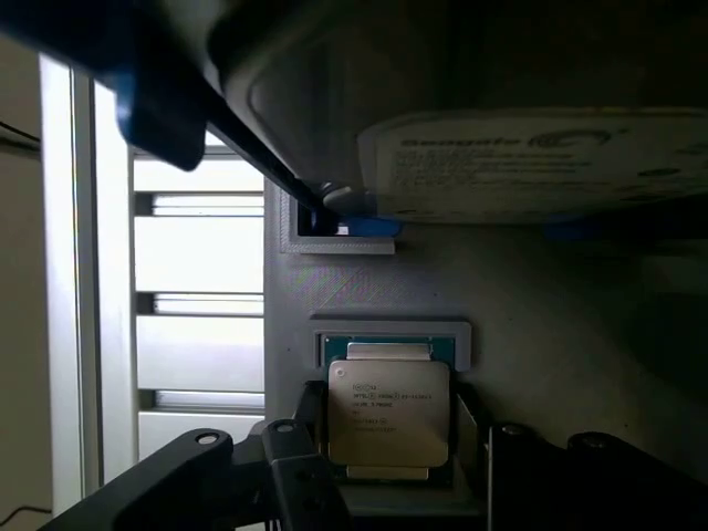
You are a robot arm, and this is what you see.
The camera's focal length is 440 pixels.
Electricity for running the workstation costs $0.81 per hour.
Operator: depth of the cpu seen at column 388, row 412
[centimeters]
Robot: 14.4 cm
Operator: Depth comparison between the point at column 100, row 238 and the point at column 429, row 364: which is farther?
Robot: The point at column 100, row 238
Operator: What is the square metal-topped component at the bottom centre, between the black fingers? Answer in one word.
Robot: Processor
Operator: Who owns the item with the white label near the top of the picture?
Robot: I can't tell from the photo who owns it.
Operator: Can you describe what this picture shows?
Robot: A close-up view of a grey work surface with computer parts on it, black gripper fingers at the bottom, and bright slatted metal framing on the left.
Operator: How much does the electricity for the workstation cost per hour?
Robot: It costs $0.81 per hour.
